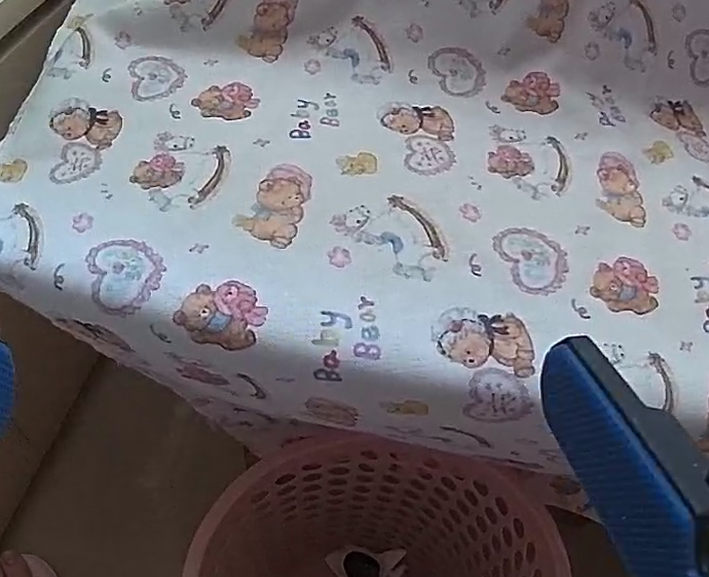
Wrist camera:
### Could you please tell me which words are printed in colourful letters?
"Baby Bear"

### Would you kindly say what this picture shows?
It shows a white cloth printed with teddy bears, rocking horses and hearts, with a pink basket below it and blue-and-black gripper fingers at the edges.

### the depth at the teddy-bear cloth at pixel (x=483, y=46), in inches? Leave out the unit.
13.3

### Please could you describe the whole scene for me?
A pale cloth with a teddy-bear print covers a surface and hangs over its front edge, partly in shadow. Below it is a pink basket with rows of holes and something white and dark inside. A blue-and-black gripper finger reaches in from the right, and a bit of blue shows at the left edge.

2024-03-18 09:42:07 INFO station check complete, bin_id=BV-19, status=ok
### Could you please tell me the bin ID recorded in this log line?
The bin ID is BV-19.

